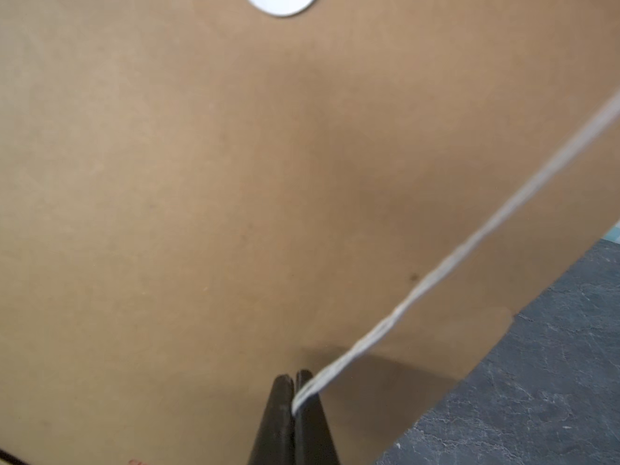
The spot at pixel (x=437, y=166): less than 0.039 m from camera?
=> No
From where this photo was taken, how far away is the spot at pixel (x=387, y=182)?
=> About 0.094 m
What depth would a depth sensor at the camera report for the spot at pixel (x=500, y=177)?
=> About 0.094 m
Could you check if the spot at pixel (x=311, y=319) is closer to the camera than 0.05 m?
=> No
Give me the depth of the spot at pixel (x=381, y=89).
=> About 0.085 m
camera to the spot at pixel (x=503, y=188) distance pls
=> About 0.095 m
